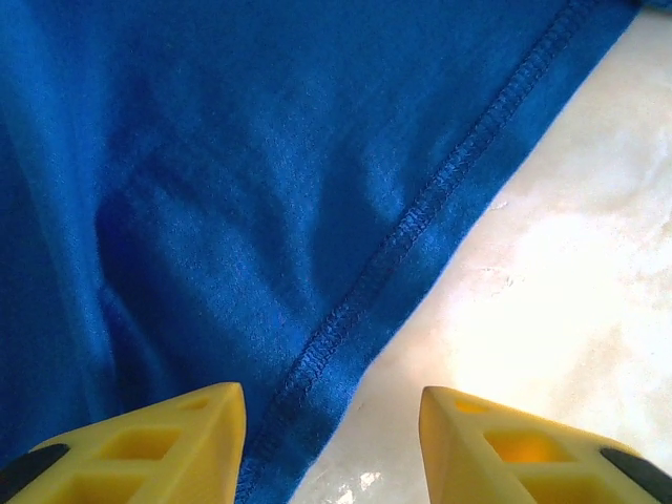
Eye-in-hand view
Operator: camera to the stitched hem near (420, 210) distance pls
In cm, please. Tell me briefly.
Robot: It's roughly 11.6 centimetres from the lens.
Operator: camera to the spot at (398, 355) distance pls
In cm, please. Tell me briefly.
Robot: It's roughly 11.6 centimetres from the lens.
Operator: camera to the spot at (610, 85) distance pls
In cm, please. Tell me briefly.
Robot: It's roughly 11.5 centimetres from the lens.
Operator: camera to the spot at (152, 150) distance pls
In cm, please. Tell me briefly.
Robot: It's roughly 11.8 centimetres from the lens.
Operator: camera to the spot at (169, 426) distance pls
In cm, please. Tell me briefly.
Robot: It's roughly 7.2 centimetres from the lens.
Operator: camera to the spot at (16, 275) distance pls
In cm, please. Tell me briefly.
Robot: It's roughly 11.8 centimetres from the lens.
